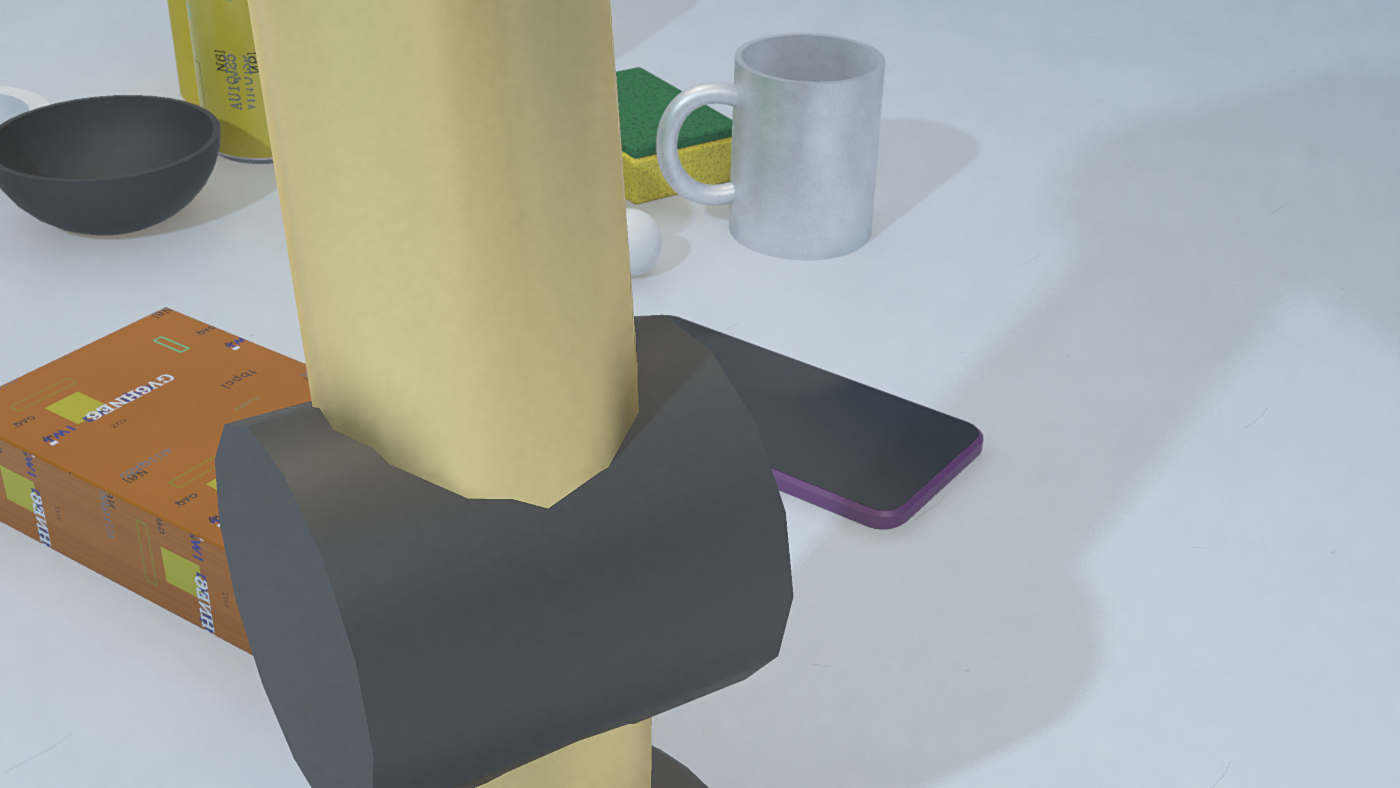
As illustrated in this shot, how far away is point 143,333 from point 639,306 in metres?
0.215

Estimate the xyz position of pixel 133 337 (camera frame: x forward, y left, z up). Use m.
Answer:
(0.630, 0.212, 0.021)

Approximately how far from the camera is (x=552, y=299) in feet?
1.040

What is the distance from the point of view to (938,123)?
0.943 meters

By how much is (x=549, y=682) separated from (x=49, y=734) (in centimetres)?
24.2

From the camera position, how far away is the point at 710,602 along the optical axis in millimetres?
348

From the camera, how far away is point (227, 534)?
375 mm

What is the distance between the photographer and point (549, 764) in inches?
14.15

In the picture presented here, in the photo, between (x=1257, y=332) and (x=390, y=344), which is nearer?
(x=390, y=344)

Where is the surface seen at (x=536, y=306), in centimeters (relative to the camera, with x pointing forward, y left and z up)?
(31.5, 3.1, 1.6)

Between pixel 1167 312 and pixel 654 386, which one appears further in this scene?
pixel 1167 312

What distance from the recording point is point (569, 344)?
1.059ft

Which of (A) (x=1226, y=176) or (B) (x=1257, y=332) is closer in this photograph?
(B) (x=1257, y=332)

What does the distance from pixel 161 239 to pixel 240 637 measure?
12.52 inches

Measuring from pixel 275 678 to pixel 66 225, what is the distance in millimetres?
470

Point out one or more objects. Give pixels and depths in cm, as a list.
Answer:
- mug (791, 144): 76.2 cm

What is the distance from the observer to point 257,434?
0.331 m

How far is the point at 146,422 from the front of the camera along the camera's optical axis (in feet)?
1.901
